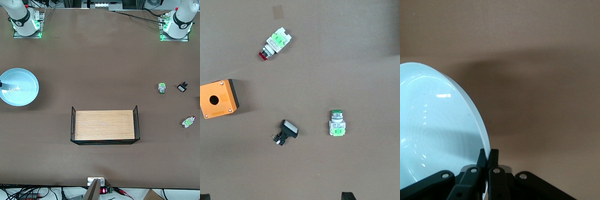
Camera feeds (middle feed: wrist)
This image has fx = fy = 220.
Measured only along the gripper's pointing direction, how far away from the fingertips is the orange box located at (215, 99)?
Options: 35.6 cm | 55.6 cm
35.6 cm
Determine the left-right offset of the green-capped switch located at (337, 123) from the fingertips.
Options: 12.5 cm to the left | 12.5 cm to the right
12.5 cm to the right
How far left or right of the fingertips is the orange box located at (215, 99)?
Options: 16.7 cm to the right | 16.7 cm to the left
16.7 cm to the left
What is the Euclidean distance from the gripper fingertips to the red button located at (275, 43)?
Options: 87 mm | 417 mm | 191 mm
417 mm
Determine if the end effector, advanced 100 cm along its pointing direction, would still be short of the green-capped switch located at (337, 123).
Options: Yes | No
No
